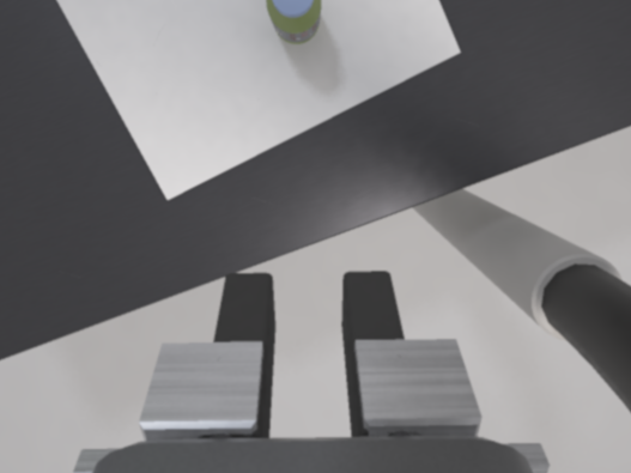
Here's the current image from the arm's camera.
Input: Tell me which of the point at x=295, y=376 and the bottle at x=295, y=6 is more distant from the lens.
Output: the point at x=295, y=376
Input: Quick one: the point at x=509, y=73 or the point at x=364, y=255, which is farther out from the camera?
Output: the point at x=364, y=255
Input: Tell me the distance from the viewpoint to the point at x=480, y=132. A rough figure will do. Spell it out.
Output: fifty-three centimetres
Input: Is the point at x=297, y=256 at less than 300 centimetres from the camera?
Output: yes
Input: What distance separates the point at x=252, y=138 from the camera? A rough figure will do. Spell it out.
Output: fifty-two centimetres
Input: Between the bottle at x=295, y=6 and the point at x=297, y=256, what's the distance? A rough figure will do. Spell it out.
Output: one hundred eleven centimetres
